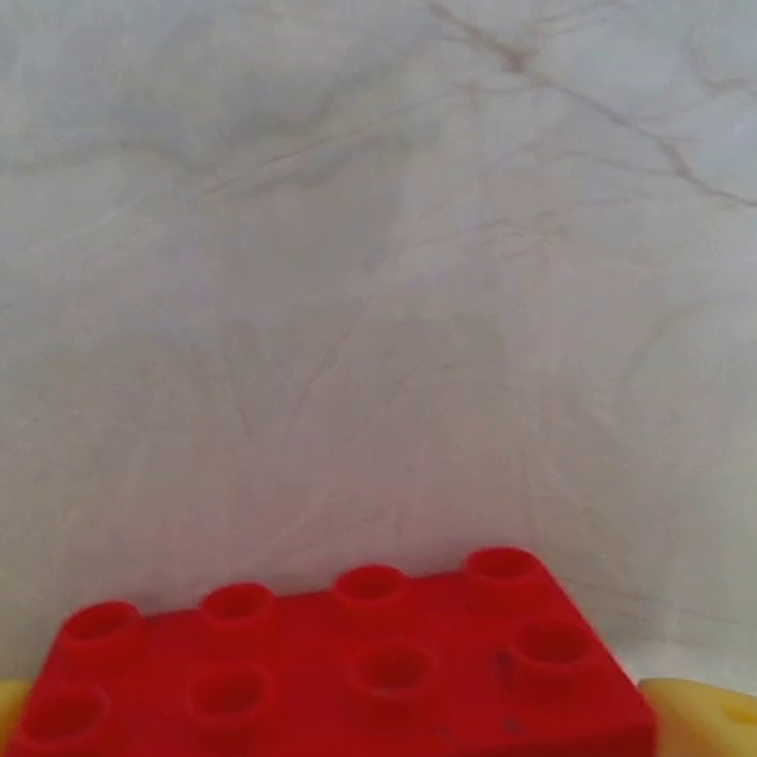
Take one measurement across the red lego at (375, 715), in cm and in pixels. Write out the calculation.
Physical size ≈ 6.4 cm
Edges: (23, 715), (652, 715)
Size in the image = 652 - 23 = 629 px
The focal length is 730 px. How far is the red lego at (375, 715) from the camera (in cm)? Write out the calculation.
Distance from the camera = focal length · physical size / size in the image = 730 · 6.4 / 629 = 7.4 cm
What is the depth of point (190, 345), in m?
0.082
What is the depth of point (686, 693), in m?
0.082
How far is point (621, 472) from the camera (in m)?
0.093
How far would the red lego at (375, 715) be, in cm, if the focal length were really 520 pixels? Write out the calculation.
Distance from the camera = focal length · physical size / size in the image = 520 · 6.4 / 629 = 5.3 cm
